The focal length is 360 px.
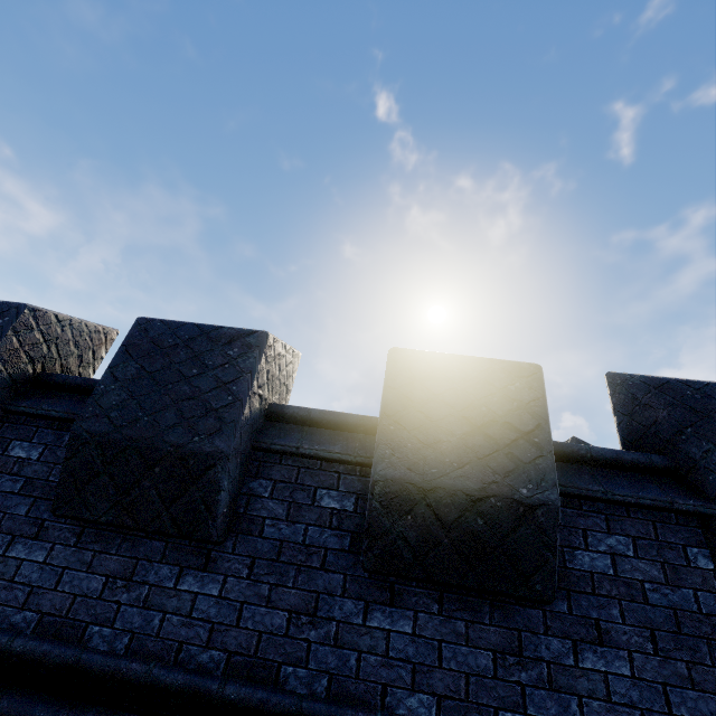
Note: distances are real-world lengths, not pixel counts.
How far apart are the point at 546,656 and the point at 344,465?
1967 millimetres

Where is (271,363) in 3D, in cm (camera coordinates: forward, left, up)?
(353, 85, -5)

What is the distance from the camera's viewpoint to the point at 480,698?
94.9 inches

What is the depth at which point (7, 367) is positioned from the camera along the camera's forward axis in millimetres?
3523

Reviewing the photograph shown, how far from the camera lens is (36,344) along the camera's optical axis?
378cm

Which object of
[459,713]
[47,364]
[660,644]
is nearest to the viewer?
[459,713]

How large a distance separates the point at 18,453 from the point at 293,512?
2.69 meters

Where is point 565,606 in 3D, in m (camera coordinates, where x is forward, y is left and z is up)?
(2.66, -1.54, -1.85)

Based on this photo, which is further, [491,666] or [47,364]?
[47,364]

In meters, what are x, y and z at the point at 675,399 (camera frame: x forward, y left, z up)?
(3.41, -3.02, -0.40)

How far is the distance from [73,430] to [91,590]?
1250 mm

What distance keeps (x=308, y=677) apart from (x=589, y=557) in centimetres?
228

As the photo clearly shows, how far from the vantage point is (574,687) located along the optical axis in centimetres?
243

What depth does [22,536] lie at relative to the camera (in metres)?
2.99

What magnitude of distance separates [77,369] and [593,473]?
5654mm

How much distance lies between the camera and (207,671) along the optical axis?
2.52 meters

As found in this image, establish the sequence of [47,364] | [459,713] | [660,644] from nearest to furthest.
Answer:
[459,713]
[660,644]
[47,364]

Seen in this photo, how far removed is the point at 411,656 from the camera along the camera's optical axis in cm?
253

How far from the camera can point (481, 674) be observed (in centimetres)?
247

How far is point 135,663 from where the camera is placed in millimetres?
2510

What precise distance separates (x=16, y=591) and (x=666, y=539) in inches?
203

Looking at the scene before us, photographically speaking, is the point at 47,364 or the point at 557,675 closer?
the point at 557,675

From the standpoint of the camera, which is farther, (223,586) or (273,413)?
(273,413)
